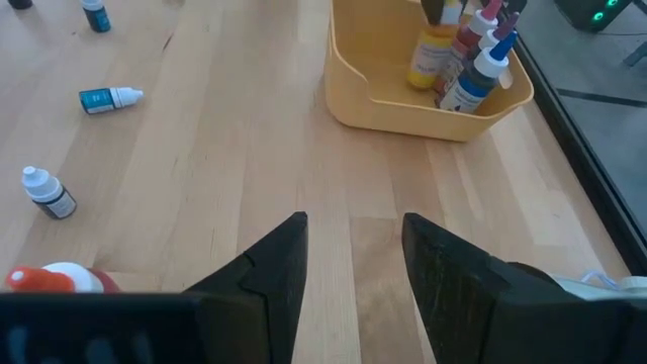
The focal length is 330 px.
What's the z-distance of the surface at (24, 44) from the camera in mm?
304 millimetres
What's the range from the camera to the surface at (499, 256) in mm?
290 millimetres
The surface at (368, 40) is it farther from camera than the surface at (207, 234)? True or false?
true
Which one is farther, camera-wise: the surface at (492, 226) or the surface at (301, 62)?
the surface at (301, 62)
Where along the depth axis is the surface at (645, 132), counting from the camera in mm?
2197 millimetres
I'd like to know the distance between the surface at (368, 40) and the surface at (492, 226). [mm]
242 millimetres
